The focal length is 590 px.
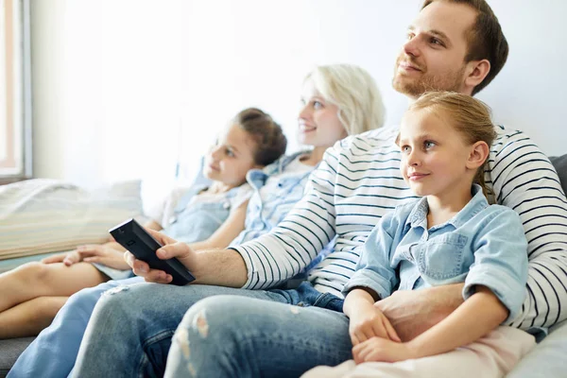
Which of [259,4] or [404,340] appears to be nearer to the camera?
[404,340]

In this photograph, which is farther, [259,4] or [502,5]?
[259,4]

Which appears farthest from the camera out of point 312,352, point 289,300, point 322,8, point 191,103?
point 191,103

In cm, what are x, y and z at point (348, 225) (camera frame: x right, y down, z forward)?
(15, 8, 136)

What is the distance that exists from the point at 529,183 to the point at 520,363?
0.38 metres

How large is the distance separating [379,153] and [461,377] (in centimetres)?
68

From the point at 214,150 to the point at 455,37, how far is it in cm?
99

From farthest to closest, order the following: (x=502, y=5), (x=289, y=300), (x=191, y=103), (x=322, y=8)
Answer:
(x=191, y=103), (x=322, y=8), (x=502, y=5), (x=289, y=300)

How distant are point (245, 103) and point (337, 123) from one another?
0.69 metres

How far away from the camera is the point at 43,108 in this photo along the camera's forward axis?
2.87 m

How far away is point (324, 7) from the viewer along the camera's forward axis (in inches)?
86.6

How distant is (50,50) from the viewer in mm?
2826

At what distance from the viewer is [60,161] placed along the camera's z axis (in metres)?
2.88

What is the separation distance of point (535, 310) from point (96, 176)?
2.33 metres

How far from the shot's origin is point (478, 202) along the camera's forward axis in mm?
1081

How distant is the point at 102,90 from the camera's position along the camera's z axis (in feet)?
9.41

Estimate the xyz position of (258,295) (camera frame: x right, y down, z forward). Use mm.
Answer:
(-53, 224, 1240)

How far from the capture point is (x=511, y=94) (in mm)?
1660

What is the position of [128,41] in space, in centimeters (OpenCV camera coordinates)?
(-74, -71, 282)

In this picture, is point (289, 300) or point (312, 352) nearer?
point (312, 352)

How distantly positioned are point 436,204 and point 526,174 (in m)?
0.19

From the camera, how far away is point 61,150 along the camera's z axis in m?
2.87

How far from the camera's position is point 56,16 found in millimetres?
2811
